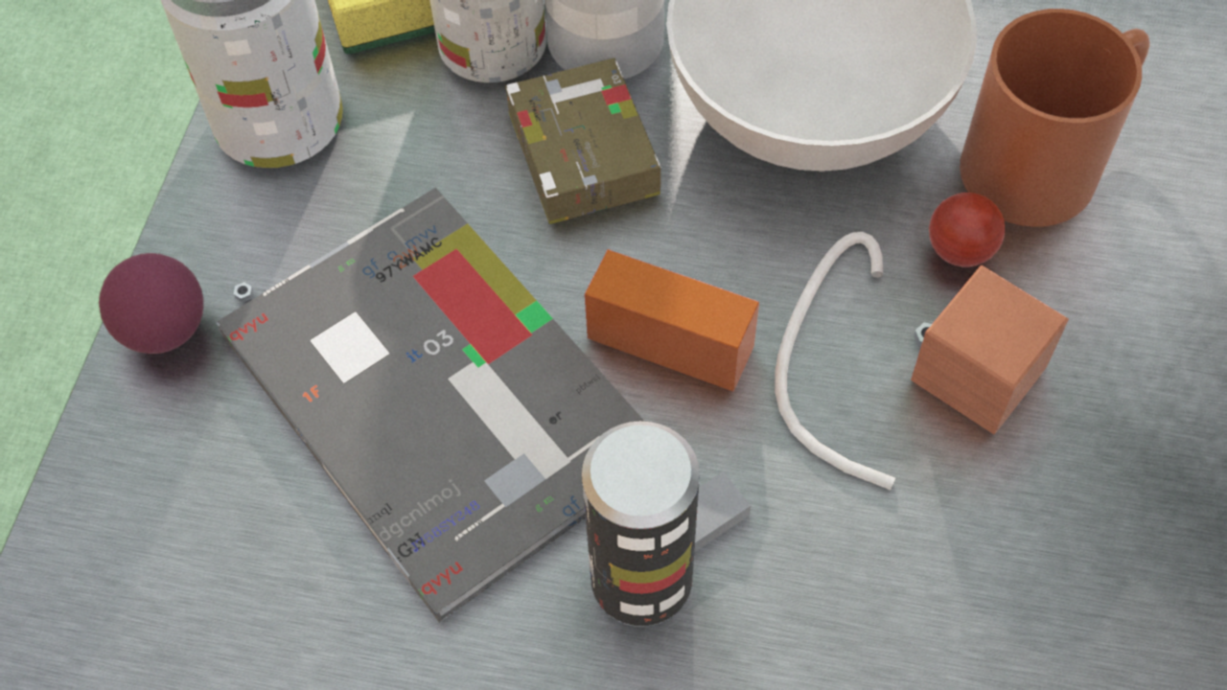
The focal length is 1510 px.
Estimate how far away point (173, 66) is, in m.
2.02
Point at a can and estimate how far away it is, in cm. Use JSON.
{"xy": [640, 521], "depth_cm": 66.5}
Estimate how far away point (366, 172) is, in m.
0.93
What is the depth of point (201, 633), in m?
0.78
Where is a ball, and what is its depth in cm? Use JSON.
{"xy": [150, 303], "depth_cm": 82.3}
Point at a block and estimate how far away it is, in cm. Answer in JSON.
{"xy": [987, 349], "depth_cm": 79.5}
